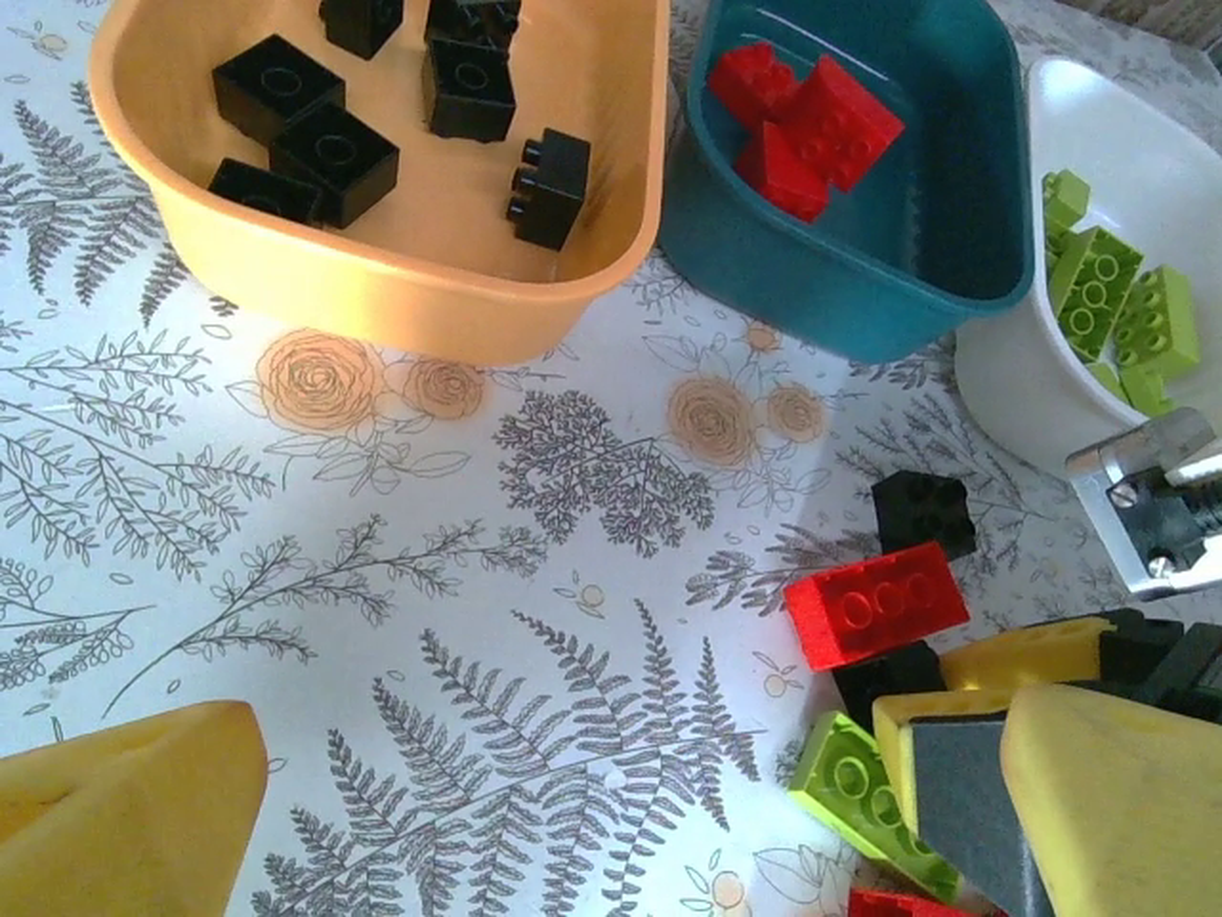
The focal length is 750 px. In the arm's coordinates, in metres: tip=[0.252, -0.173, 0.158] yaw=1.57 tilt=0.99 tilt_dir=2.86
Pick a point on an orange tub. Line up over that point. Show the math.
Orange tub: pixel (384, 287)
Going straight down, the gripper lands at: (443, 797)
Gap right in the image ~ -0.038 m
Gap up in the image ~ 0.129 m
Image right, in the arm's axes = (cos(yaw), sin(yaw)) = (cos(1.57), sin(1.57)) = (0.001, 1.000)
Image up, in the arm's axes = (-sin(yaw), cos(yaw)) = (-1.000, 0.001)
Move = gap right * image right + gap up * image up = -0.038 * (0.001, 1.000) + 0.129 * (-1.000, 0.001) = (-0.129, -0.038) m
Target = tip + move = (0.252, -0.173) + (-0.129, -0.038) = (0.123, -0.211) m
Distance to move = sqrt((-0.129)**2 + (-0.038)**2) = 0.134 m
Lined up to begin with (within 0.02 m)? 0.134 >= 0.02, so no
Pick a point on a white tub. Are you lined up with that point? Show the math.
White tub: pixel (1014, 383)
Going straight down, the gripper lands at: (443, 797)
Gap right in the image ~ 0.223 m
Gap up in the image ~ 0.162 m
Image right, in the arm's axes = (cos(yaw), sin(yaw)) = (cos(1.57), sin(1.57)) = (0.001, 1.000)
Image up, in the arm's axes = (-sin(yaw), cos(yaw)) = (-1.000, 0.001)
Move = gap right * image right + gap up * image up = 0.223 * (0.001, 1.000) + 0.162 * (-1.000, 0.001) = (-0.162, 0.223) m
Target = tip + move = (0.252, -0.173) + (-0.162, 0.223) = (0.090, 0.050) m
Distance to move = sqrt((-0.162)**2 + 0.223**2) = 0.276 m
Lined up (within 0.02 m)? 0.276 >= 0.02, so no
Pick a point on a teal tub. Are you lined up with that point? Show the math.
Teal tub: pixel (841, 287)
Going straight down, the gripper lands at: (443, 797)
Gap right in the image ~ 0.127 m
Gap up in the image ~ 0.178 m
Image right, in the arm's axes = (cos(yaw), sin(yaw)) = (cos(1.57), sin(1.57)) = (0.001, 1.000)
Image up, in the arm's axes = (-sin(yaw), cos(yaw)) = (-1.000, 0.001)
Move = gap right * image right + gap up * image up = 0.127 * (0.001, 1.000) + 0.178 * (-1.000, 0.001) = (-0.178, 0.127) m
Target = tip + move = (0.252, -0.173) + (-0.178, 0.127) = (0.074, -0.046) m
Distance to move = sqrt((-0.178)**2 + 0.127**2) = 0.219 m
Lined up (within 0.02 m)? 0.219 >= 0.02, so no
